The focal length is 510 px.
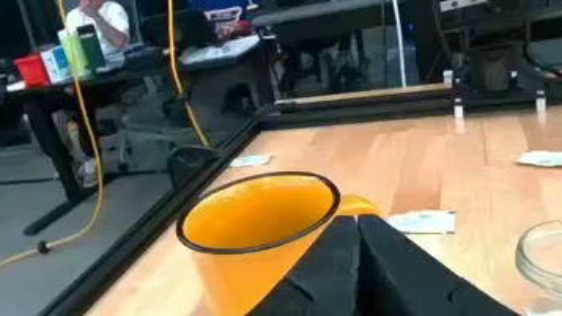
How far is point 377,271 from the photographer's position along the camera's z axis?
8.4cm

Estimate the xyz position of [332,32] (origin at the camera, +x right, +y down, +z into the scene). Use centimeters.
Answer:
(11.7, -28.2, 113.7)

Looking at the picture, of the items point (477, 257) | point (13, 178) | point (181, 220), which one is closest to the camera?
point (181, 220)

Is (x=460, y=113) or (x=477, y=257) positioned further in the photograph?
(x=460, y=113)

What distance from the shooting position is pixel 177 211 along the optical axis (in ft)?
1.994

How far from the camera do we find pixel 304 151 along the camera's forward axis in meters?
0.732

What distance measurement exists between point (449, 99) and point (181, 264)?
48.2 cm

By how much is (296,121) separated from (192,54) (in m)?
1.614

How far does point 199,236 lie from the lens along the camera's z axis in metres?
0.362

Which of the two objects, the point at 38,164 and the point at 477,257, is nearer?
the point at 477,257

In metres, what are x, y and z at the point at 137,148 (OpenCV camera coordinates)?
(-1.047, -0.070, 3.779)

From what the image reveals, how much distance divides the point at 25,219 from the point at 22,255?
21.16 inches

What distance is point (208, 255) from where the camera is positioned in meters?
0.315

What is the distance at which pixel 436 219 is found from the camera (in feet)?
1.578

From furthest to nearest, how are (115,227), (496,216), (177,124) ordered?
(177,124), (115,227), (496,216)

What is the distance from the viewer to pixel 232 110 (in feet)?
9.543

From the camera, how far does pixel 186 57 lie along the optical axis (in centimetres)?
230.0

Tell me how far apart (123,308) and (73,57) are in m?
2.212

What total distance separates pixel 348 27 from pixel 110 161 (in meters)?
2.868

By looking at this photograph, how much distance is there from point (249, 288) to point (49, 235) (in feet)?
9.374

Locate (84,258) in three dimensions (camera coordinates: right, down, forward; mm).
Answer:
(-951, 488, 2501)

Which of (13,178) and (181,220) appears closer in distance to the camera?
(181,220)

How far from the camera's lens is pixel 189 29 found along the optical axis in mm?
2440
